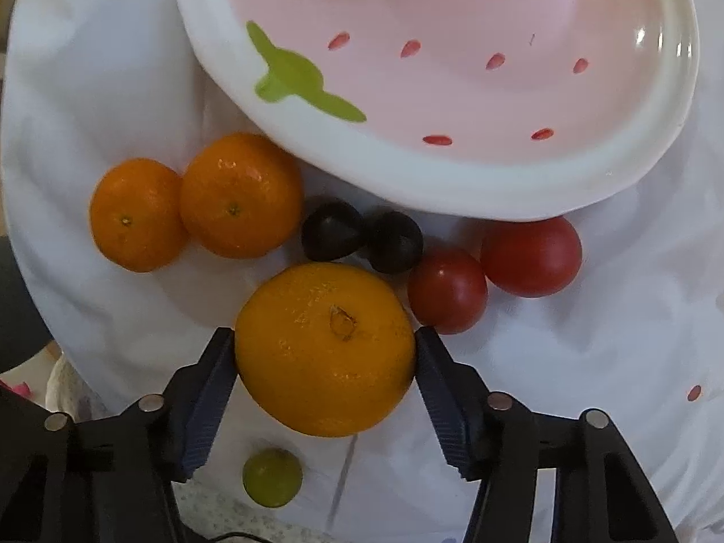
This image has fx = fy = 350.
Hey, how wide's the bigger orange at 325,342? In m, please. 0.055 metres
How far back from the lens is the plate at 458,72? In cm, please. 10.5 centimetres
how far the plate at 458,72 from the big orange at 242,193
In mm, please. 84 millimetres
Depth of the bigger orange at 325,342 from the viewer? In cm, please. 9.4 centimetres
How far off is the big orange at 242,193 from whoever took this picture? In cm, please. 10.4 centimetres
